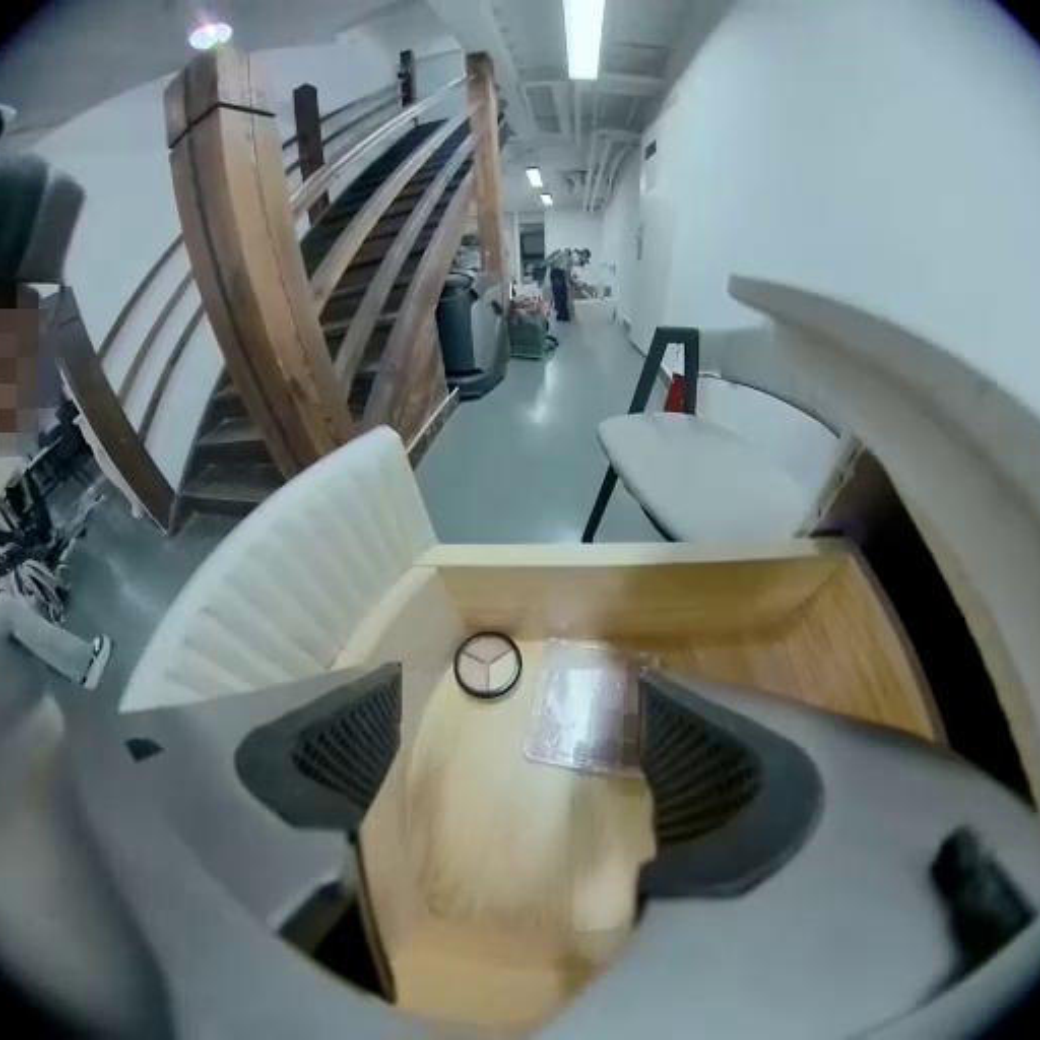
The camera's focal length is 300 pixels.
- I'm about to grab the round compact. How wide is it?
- Approx. 0.049 m.
